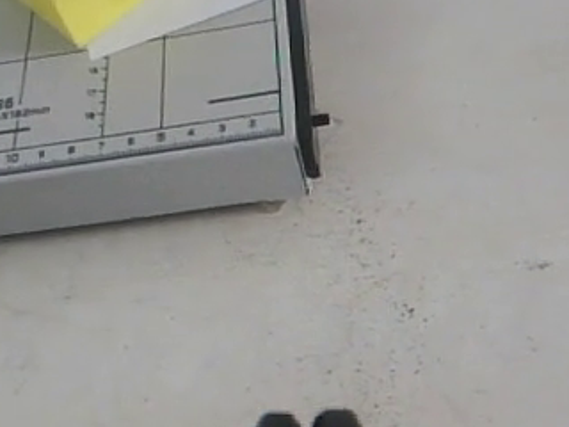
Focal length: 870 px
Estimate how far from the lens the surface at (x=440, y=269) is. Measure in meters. 0.285 m
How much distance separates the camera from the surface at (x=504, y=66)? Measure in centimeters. 32.5 cm
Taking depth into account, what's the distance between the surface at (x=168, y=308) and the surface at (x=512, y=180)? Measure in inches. 4.9 in
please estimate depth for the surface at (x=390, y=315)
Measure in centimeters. 27.9 cm
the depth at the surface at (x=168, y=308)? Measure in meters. 0.297 m
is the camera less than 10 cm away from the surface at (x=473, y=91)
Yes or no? No
